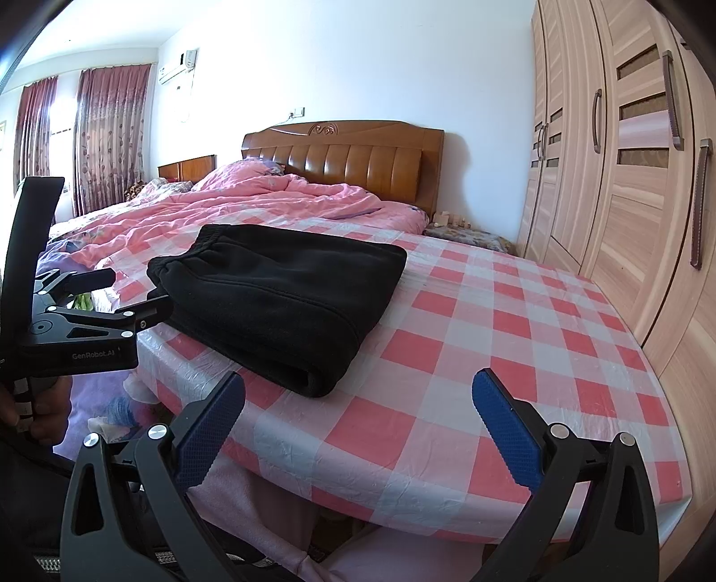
- Who's closer to the camera, the surface at (371, 181) or the folded pants @ (278, 291)?
A) the surface at (371, 181)
B) the folded pants @ (278, 291)
- B) the folded pants @ (278, 291)
- Calculate the distance from the folded pants @ (278, 291) to the surface at (455, 495).
A) 54 millimetres
B) 226 millimetres
C) 110 millimetres
- B) 226 millimetres
- How far does the surface at (326, 88) lie from the point of view of this shot?
A) 892 millimetres
B) 1757 millimetres
C) 3462 millimetres
D) 6820 millimetres
- B) 1757 millimetres
- What is the depth separation between the surface at (455, 495) and the surface at (303, 489), the farther of the two?
A) 12 millimetres
B) 48 millimetres
C) 24 millimetres
D) 6 millimetres
- B) 48 millimetres
- Is the surface at (534, 247) less than 700 millimetres from the camera?
A) Yes
B) No
- B) No
- Which is closer: the surface at (564, 380), the surface at (388, 257)?
A) the surface at (388, 257)
B) the surface at (564, 380)
- B) the surface at (564, 380)
